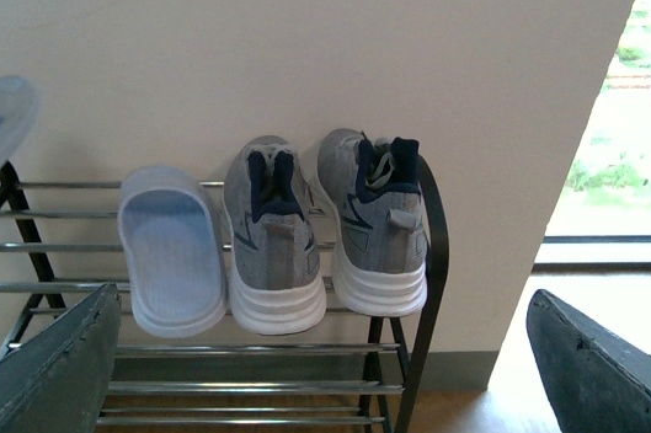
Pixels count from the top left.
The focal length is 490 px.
**Question:** How far laterally do the gripper fingers have to travel to be aligned with the sneaker at 277,290, in metres? Count right as positive.
**Answer:** -0.015

**Question:** How far does the arm still need to advance before the fingertips are even with the sneaker at 277,290, in metres?
**Answer:** 0.237

